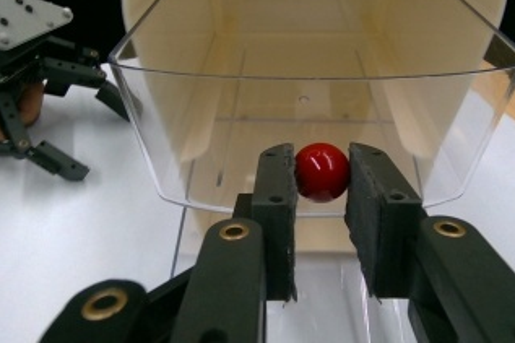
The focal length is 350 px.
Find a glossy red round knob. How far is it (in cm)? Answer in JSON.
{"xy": [322, 171], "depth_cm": 9.7}
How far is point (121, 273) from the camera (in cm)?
23.5
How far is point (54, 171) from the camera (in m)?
0.273
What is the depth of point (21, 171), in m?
0.300
